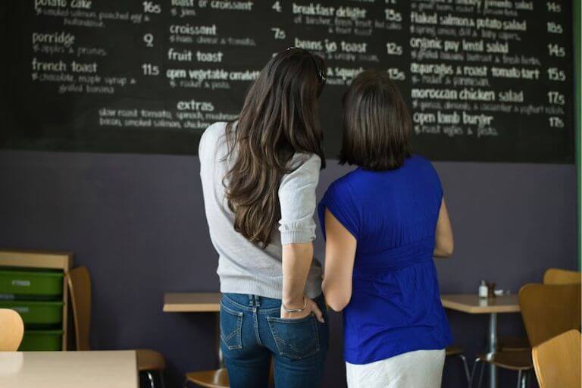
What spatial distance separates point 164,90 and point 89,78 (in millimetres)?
400

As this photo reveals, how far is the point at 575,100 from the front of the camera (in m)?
4.46

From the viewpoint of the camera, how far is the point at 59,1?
3809 millimetres

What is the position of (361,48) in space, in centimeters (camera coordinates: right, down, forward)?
(41, -85, 419)

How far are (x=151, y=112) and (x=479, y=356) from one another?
7.15 feet

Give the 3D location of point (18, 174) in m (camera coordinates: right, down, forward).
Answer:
(-1.43, -0.10, 3.76)

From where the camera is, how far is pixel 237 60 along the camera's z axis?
158 inches

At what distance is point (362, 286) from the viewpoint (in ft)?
6.12

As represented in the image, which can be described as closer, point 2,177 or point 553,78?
point 2,177

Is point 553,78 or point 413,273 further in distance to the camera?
point 553,78

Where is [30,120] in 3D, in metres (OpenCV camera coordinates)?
(-1.37, -0.38, 3.77)

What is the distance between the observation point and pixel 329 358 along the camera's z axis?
4.16 metres

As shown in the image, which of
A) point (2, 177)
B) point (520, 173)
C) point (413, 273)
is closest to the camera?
point (413, 273)

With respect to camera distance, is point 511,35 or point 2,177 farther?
point 511,35

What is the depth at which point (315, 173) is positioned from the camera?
1.90 meters

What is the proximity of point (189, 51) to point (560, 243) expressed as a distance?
2.54m

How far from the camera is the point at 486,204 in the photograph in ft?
14.3

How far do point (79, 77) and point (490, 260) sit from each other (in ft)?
8.58

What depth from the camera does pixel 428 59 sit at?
429cm

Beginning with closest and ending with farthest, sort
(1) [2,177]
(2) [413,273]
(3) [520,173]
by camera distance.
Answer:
(2) [413,273], (1) [2,177], (3) [520,173]

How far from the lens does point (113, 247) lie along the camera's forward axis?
3869 mm

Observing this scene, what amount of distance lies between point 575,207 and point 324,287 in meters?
3.14

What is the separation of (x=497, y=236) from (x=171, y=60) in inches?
86.9
